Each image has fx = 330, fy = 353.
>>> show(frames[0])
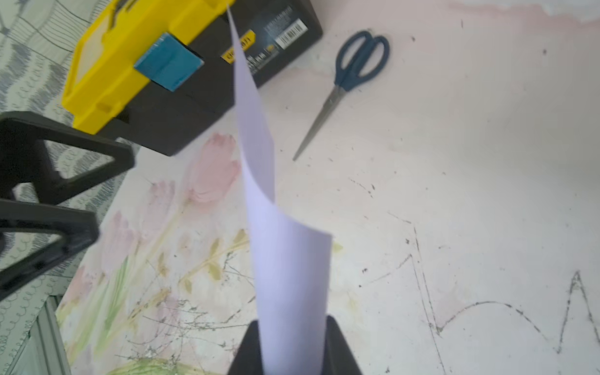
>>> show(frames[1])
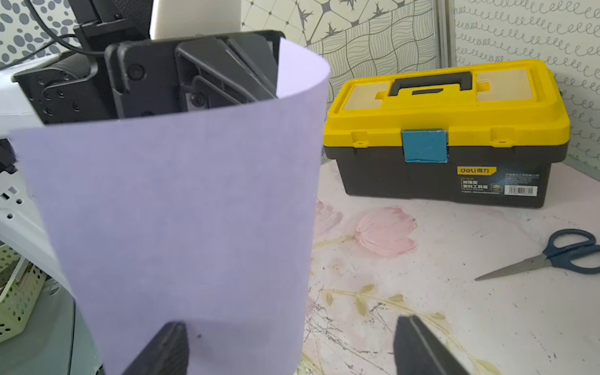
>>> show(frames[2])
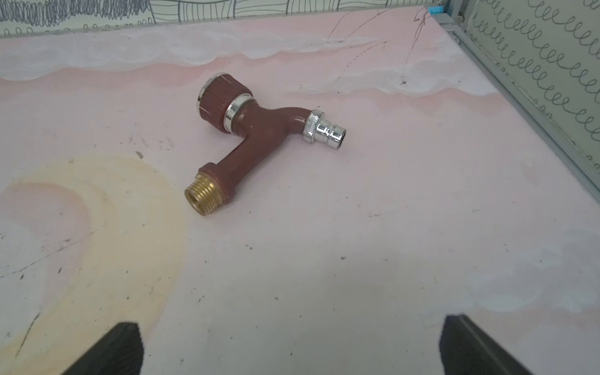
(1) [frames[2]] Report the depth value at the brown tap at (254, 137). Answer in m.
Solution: About 0.223 m.
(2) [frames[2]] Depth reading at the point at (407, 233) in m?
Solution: About 0.211 m.
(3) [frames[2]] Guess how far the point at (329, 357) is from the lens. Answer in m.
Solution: About 0.170 m.
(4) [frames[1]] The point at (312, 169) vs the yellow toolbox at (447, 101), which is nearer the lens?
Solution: The point at (312, 169).
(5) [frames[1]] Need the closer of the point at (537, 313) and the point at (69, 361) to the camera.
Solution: The point at (537, 313).
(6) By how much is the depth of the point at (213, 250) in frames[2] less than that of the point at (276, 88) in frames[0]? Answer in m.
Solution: 0.260 m.
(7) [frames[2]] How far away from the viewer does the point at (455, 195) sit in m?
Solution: About 0.228 m.
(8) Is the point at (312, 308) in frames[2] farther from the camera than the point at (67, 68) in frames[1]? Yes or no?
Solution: No.
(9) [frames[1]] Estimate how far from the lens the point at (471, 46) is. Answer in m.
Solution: About 0.731 m.
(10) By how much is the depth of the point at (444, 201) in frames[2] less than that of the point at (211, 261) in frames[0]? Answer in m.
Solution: 0.207 m.
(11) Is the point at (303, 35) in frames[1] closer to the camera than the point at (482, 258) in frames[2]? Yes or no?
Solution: No.
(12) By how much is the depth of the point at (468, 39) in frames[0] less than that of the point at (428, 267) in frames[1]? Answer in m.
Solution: 0.209 m.
